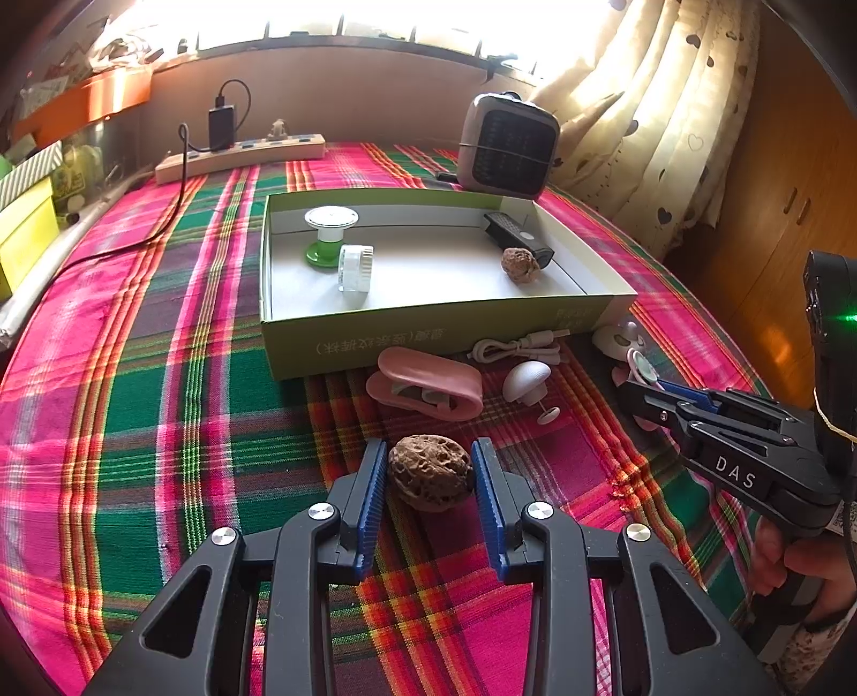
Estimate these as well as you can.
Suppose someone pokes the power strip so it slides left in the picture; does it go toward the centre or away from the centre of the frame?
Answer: away from the centre
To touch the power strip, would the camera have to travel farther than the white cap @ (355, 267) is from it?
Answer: yes
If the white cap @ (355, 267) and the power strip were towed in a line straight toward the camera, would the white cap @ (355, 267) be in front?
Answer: yes
